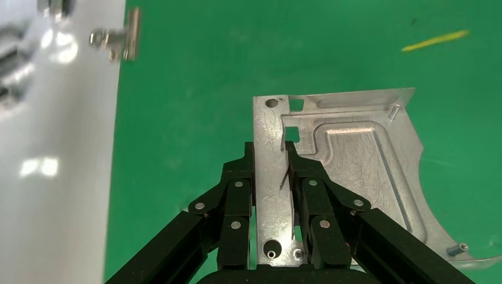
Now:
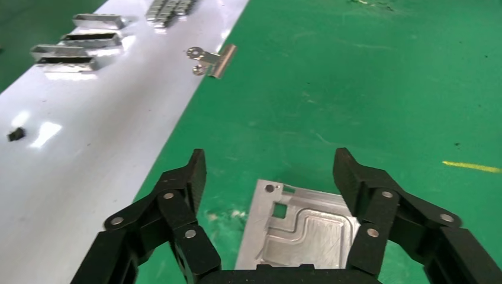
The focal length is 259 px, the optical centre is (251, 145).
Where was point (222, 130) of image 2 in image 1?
[163, 115]
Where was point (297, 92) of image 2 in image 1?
[223, 36]
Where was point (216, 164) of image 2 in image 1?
[171, 153]
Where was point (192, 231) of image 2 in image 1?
on the gripper
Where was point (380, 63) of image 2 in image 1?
out of view
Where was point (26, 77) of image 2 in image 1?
out of view
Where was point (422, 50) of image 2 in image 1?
out of view
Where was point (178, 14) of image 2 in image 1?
out of view
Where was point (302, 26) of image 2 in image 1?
out of view
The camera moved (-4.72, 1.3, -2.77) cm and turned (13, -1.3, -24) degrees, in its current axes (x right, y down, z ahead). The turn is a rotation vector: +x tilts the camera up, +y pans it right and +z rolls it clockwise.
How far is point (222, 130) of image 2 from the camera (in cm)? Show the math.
In image 1: (163, 115)
Lens distortion: small
Corrected for the turn = (163, 115) rotated by (-13, 1.3, 24) degrees = (178, 141)
Shift in x = 178 - 222 = -44 px
Pixels from centre = 178 - 251 = -73 px
Depth = (focal length × move right - pixels from centre × move ahead) / shift = (259 × (-4.72) - (-73) × (-2.77)) / (-44) = (-1222.48 - 202.21) / (-44) = -1424.69 / (-44) = 32.4 cm
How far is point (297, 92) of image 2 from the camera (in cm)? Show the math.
In image 1: (223, 36)
Lens distortion: small
Corrected for the turn = (223, 36) rotated by (-13, 1.3, 24) degrees = (262, 98)
Shift in x = 262 - 297 = -35 px
Pixels from centre = 262 - 251 = 11 px
Depth = (focal length × move right - pixels from centre × move ahead) / shift = (259 × (-4.72) - 11 × (-2.77)) / (-35) = (-1222.48 - (-30.47)) / (-35) = -1192.01 / (-35) = 34.1 cm
